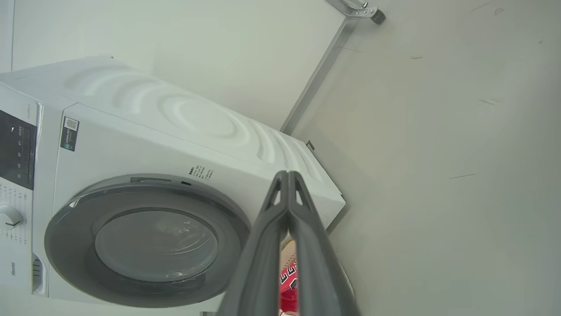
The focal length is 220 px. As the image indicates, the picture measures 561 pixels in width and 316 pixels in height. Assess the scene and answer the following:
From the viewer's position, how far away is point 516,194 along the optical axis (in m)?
0.325

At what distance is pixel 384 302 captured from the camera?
1.461 ft

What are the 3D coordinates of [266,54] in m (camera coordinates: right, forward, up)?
(-0.047, 0.857, 0.403)

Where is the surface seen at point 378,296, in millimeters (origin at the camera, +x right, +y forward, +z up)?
(219, 460, -308)

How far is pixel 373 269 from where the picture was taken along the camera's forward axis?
1.620 feet

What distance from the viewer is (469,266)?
348 millimetres

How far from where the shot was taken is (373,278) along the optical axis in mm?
488

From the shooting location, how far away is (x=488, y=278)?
32.0cm

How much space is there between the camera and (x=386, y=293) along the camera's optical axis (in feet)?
1.472

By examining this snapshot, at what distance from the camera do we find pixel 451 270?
0.368 m

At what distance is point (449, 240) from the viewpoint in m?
0.389

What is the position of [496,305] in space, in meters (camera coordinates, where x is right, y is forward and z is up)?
(0.326, 0.298, -0.224)
